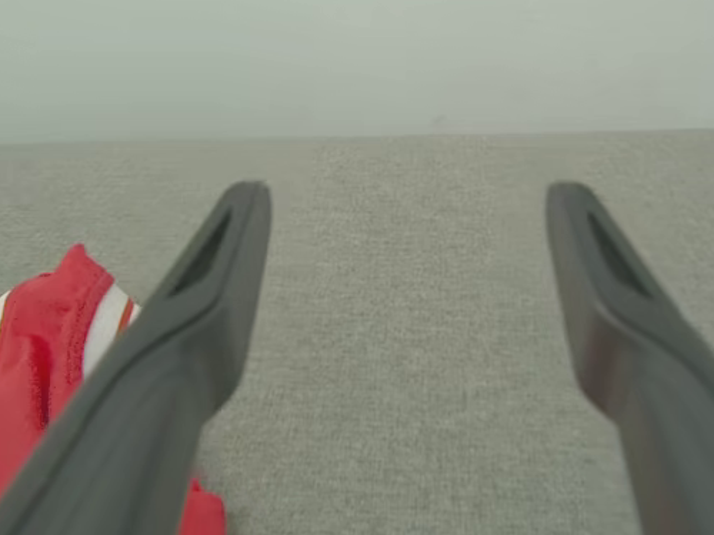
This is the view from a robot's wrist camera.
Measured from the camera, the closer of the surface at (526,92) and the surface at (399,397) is the surface at (399,397).
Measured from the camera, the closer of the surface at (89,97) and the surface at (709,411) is the surface at (709,411).
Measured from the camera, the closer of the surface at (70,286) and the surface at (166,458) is the surface at (166,458).
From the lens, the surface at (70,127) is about 727 millimetres away.
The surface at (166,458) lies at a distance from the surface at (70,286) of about 244 millimetres.
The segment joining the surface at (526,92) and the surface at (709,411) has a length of 609 millimetres.
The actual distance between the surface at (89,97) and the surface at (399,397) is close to 549 millimetres.
